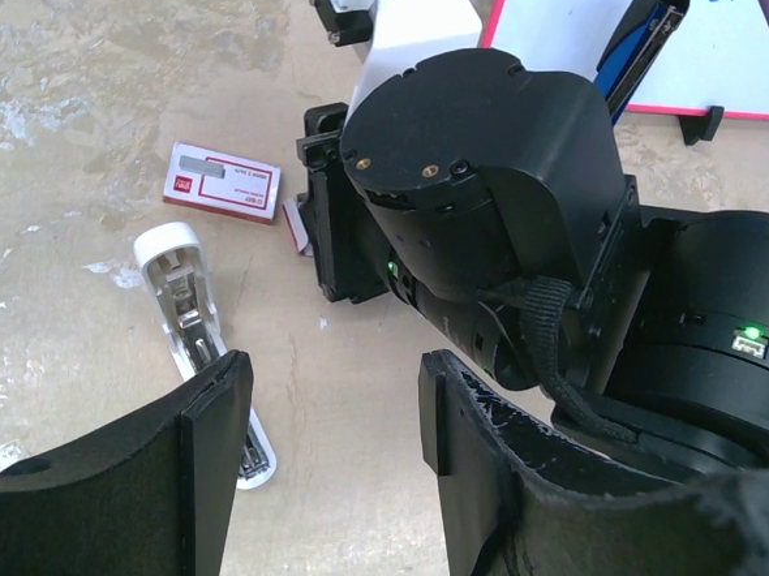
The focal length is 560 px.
Q1. How long is the red-and-white box at (223, 184) (centimeters)? Roughly is fine. Tell me briefly.
A1. Roughly 7 cm.

Q2. How wide do my fingers need to spread to hold the red-and-white box at (223, 184) (centimeters)? Roughly is fine. Tell me briefly.
A2. About 4 cm across.

Q3. So how far away from us is the red-and-white box at (223, 184) in this picture (centimeters)? Roughly is fine. Tell me briefly.
A3. About 35 cm.

